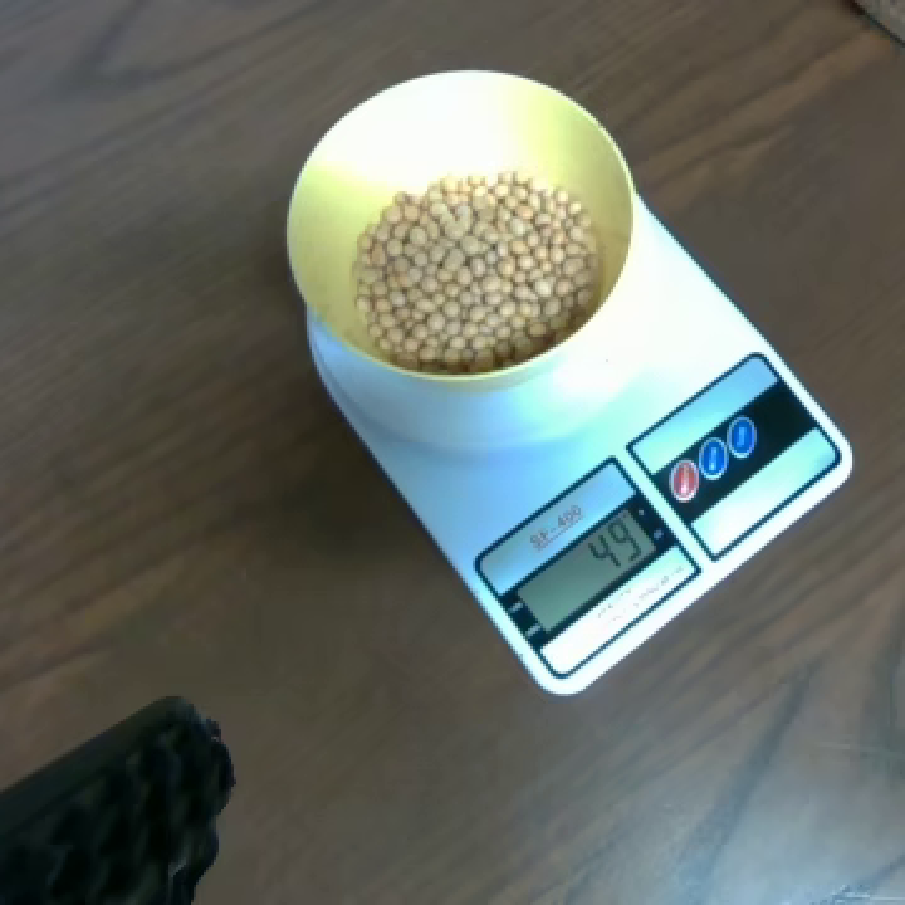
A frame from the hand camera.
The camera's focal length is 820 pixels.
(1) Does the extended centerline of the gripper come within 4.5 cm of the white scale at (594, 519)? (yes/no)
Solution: no
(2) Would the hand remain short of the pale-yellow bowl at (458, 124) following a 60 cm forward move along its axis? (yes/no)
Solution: no
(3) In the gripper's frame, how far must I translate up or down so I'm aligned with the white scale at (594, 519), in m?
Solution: 0.086 m down
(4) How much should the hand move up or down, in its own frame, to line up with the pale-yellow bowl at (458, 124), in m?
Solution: 0.049 m up
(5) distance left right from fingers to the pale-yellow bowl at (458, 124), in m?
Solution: 0.043 m to the left
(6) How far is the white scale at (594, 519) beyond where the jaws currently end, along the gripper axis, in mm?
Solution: approximately 197 mm
